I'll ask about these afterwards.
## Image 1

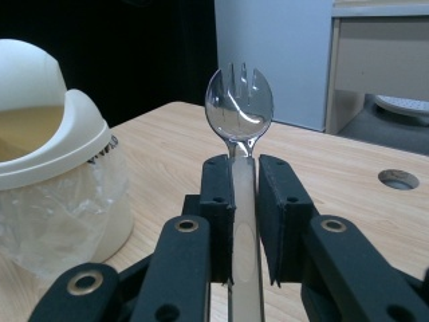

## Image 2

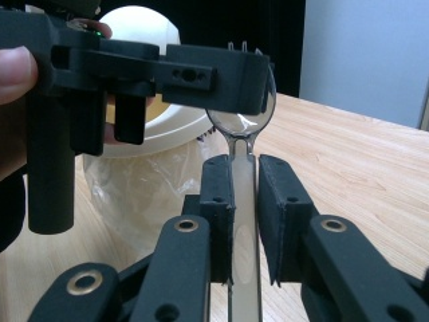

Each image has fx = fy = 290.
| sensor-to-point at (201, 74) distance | 0.4 feet |
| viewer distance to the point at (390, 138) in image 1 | 5.3 feet |
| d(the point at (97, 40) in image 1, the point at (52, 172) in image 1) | 3.9 feet |
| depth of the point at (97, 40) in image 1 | 4.1 feet |
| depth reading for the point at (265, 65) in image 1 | 5.5 feet |
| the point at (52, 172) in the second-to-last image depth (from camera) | 0.8 feet |
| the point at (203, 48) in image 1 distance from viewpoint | 5.2 feet |
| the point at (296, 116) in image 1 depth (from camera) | 5.6 feet |
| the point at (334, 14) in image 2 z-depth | 4.9 feet |
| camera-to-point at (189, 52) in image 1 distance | 5.0 feet |
